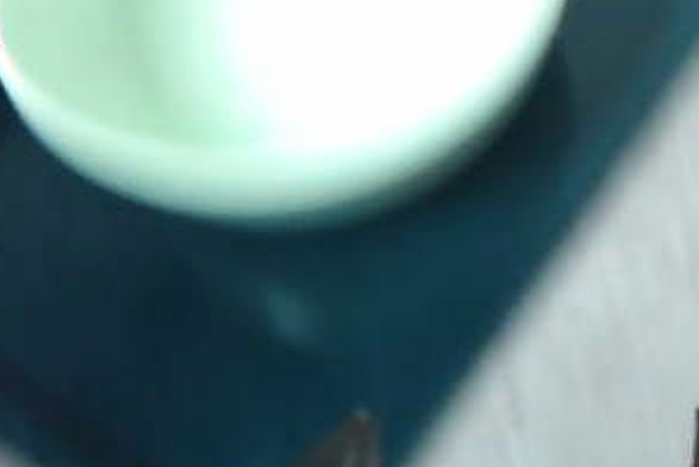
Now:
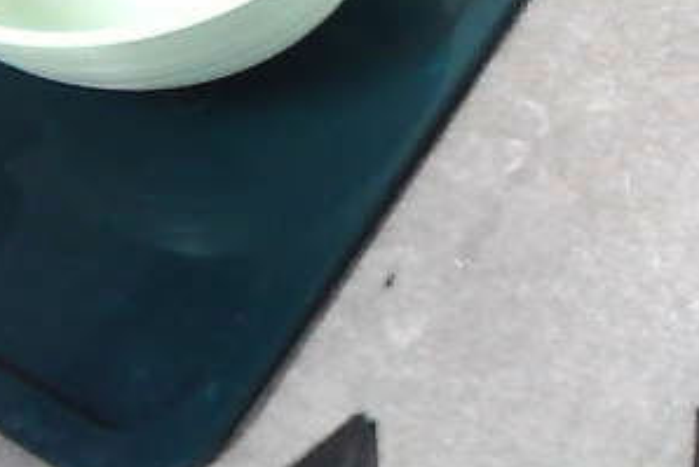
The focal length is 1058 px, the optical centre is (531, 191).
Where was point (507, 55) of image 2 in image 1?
[646, 166]
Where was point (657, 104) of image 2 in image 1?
out of view
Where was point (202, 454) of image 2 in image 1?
out of view
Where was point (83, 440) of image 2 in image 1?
out of view
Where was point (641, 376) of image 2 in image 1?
out of view
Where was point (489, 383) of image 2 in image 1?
out of view
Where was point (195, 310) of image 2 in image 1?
[324, 432]
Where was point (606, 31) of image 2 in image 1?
out of view
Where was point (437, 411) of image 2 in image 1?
out of view
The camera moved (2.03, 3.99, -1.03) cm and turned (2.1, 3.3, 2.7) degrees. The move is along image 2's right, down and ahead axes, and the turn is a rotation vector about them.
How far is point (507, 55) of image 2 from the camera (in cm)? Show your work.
Match in image 1: (646, 166)
Lens distortion: small
Corrected for the turn = (646, 166) rotated by (-2.1, -3.3, -2.7) degrees = (584, 201)
Parallax in y = 201 - 55 = 146 px
Pixels from centre = 201 - 191 = 10 px
Depth = (focal length * move down - pixels from centre * move ahead) / parallax = (1058 * 3.99 - 10 * (-1.03)) / 146 = (4221.42 - (-10.3)) / 146 = 4231.72 / 146 = 29.0 cm
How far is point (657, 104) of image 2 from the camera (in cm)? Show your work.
Match in image 1: out of view, so can't triangulate
Depth by eye: about 28.1 cm
